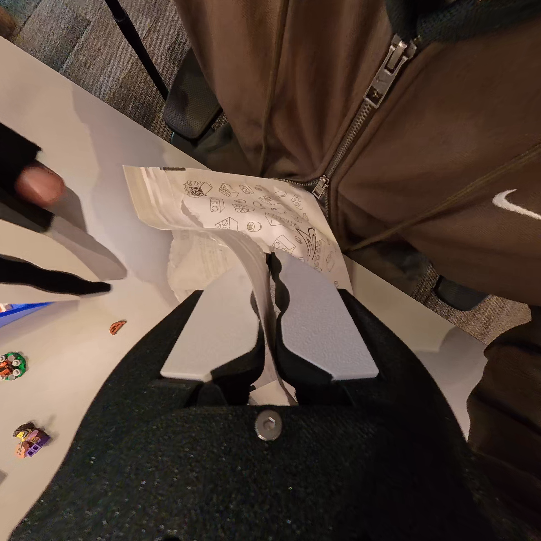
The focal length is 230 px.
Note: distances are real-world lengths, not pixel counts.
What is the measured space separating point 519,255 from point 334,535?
0.188 meters

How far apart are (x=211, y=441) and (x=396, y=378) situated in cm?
5.0

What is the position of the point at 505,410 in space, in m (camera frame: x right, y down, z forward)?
(0.174, 0.104, 0.168)

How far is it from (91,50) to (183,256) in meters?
1.612

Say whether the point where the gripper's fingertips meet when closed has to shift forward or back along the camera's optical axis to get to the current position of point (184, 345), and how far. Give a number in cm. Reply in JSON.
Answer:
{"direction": "back", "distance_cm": 7.2}

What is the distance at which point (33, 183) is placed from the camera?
0.345ft

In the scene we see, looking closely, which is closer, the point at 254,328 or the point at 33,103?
the point at 254,328

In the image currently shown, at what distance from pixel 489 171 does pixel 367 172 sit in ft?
0.232

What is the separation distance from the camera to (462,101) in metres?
0.107

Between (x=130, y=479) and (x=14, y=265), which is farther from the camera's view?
(x=14, y=265)

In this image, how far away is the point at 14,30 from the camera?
109.8 cm

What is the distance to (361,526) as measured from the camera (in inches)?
1.47

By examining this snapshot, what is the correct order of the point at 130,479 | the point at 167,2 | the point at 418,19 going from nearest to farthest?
the point at 130,479 → the point at 418,19 → the point at 167,2

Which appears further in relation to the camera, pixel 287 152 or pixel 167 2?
pixel 167 2

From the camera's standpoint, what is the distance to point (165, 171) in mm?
170

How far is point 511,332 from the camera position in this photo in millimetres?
204

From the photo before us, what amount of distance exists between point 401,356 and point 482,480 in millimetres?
28

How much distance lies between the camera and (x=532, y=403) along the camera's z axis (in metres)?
0.160

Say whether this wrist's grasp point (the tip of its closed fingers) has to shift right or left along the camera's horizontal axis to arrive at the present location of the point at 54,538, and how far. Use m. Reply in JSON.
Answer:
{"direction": "left", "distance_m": 0.034}

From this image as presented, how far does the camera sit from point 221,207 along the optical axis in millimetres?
168

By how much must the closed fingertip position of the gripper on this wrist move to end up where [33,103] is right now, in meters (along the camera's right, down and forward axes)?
(-0.287, -0.193, 0.132)

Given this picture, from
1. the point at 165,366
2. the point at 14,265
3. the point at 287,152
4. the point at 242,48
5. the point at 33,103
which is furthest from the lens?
the point at 33,103

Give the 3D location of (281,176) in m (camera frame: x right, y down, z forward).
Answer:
(0.013, -0.113, 0.271)

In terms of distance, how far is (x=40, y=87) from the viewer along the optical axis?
0.276 meters

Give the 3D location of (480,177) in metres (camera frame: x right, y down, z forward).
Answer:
(0.114, -0.051, 0.123)

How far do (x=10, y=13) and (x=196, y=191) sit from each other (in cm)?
192.6

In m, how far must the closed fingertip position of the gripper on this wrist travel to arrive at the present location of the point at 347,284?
0.137
